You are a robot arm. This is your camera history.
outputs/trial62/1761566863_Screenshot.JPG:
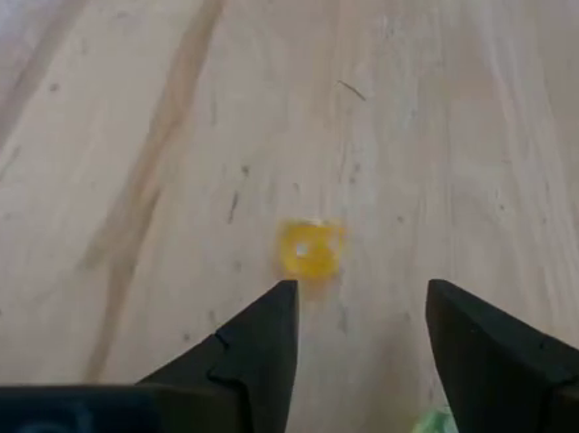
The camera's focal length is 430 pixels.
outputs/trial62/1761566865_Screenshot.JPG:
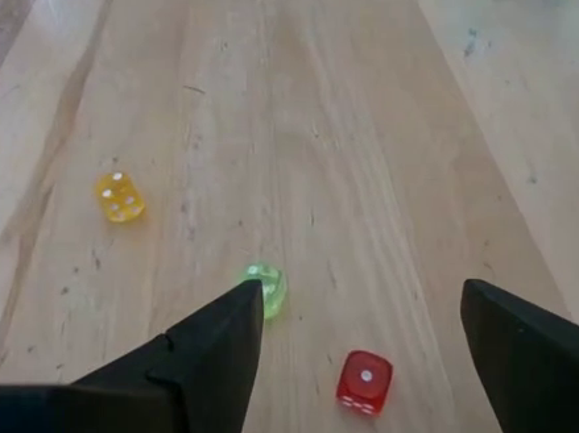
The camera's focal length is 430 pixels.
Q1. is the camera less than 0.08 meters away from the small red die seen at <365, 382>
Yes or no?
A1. no

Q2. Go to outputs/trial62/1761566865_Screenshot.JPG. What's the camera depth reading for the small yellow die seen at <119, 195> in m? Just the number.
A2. 0.161

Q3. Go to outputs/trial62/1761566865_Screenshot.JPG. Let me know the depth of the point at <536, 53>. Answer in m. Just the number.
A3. 0.221

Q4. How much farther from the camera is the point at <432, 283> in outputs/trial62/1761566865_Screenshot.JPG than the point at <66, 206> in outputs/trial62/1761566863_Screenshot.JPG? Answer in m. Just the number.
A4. 0.021

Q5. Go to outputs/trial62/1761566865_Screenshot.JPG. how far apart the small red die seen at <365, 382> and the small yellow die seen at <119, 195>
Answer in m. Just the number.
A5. 0.108

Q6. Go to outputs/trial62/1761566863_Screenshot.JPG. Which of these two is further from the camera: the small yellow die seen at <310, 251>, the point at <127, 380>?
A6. small yellow die seen at <310, 251>

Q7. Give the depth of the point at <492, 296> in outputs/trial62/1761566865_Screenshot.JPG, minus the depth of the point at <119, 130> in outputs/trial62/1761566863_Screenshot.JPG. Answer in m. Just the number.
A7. -0.049

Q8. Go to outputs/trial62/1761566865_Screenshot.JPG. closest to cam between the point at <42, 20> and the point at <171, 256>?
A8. point at <171, 256>

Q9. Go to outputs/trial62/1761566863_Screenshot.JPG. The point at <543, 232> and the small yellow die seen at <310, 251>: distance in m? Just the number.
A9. 0.081

